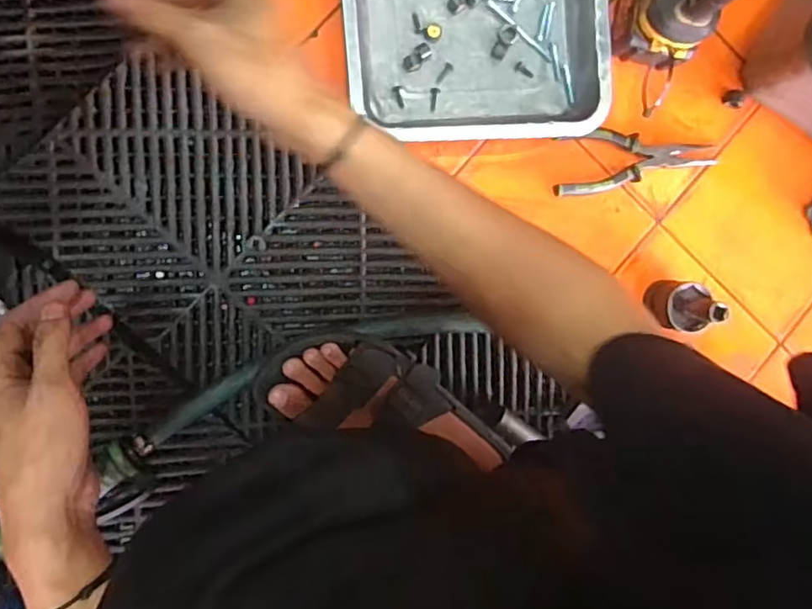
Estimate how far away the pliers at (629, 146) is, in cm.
64.3
